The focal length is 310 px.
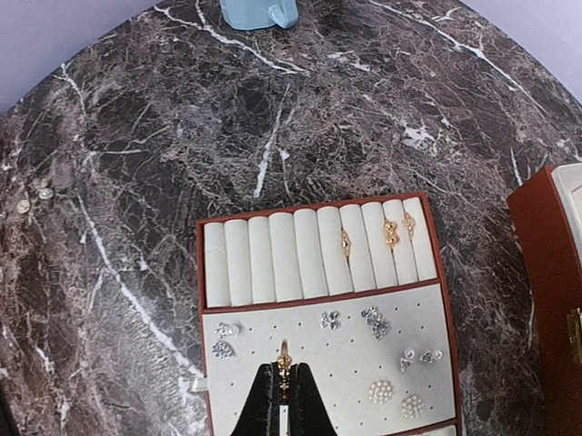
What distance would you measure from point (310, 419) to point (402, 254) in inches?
5.58

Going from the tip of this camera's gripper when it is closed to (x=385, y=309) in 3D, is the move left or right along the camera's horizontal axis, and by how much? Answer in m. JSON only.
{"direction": "right", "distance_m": 0.060}

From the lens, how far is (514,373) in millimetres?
164

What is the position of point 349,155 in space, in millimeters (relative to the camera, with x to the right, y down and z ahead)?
(52, -49, 236)

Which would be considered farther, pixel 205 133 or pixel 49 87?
pixel 49 87

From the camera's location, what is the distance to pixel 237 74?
0.918ft

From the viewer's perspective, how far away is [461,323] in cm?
18.3

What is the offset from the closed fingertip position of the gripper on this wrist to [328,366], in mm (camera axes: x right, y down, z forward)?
(26, 33, 70)

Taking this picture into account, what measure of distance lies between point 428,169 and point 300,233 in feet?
0.390

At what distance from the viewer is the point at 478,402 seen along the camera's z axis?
0.161 metres

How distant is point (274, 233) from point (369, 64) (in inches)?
7.80

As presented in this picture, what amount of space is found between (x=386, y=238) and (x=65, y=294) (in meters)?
0.260

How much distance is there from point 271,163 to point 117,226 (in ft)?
0.453

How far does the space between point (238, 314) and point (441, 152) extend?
19.9cm

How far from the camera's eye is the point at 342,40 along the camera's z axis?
0.935 ft

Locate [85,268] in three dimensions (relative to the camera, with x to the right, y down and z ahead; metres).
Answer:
(-0.167, 0.042, 0.225)

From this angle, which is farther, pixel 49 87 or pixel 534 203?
pixel 49 87

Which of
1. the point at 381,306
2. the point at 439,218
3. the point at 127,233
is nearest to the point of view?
the point at 381,306

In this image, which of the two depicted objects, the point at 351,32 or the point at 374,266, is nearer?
the point at 374,266

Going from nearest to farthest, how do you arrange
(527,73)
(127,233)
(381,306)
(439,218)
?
(381,306), (439,218), (127,233), (527,73)

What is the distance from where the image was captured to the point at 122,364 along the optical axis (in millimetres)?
196

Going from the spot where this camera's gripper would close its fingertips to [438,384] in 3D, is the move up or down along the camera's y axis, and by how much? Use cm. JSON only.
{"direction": "down", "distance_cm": 4.7}

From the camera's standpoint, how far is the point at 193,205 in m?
0.234

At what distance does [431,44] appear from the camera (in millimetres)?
275

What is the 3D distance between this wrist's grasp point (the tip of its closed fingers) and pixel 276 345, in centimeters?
8.0

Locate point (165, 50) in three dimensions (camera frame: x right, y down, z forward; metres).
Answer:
(-0.135, -0.196, 0.310)

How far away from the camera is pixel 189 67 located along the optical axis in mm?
293
